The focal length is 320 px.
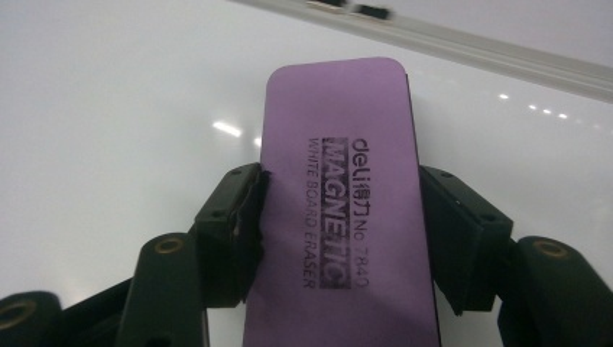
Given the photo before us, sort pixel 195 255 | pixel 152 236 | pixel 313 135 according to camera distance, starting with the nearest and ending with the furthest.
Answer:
pixel 195 255, pixel 313 135, pixel 152 236

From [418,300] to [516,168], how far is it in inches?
3.23

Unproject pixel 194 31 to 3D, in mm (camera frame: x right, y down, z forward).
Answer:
(-60, -77, 169)

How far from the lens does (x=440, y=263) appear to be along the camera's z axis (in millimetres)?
79

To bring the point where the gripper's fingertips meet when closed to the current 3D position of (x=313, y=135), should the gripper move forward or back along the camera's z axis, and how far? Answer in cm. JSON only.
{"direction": "back", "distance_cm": 2.0}

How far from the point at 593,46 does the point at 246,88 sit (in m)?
0.172

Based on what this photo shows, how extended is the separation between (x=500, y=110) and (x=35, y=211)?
0.207 metres

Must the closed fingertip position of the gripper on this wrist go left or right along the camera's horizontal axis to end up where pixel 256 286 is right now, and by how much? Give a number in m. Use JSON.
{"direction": "left", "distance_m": 0.022}

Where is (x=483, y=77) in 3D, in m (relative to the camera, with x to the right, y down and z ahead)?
(0.080, -0.043, 0.141)

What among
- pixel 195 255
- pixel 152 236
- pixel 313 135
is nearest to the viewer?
pixel 195 255

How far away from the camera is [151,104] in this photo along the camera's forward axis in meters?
0.153

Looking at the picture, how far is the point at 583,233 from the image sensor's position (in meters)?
0.113

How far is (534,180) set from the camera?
0.122 metres

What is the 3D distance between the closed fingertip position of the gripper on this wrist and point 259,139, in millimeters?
45

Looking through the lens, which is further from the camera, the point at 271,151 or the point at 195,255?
the point at 271,151

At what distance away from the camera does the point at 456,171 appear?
12.6 cm

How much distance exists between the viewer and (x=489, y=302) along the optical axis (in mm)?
71

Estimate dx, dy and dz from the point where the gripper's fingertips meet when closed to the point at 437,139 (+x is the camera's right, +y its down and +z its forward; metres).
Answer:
(0.046, -0.021, 0.020)

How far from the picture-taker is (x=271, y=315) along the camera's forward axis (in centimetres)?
7.8

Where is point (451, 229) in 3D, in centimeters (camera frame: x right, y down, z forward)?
(3.4, 1.3, 7.3)

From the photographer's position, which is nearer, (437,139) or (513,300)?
(513,300)

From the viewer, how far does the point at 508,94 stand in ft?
0.449

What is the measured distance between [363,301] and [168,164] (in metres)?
0.104

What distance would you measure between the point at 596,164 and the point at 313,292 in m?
0.125

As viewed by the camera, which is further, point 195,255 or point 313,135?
point 313,135

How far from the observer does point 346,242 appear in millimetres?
81

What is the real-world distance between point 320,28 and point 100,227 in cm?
13.8
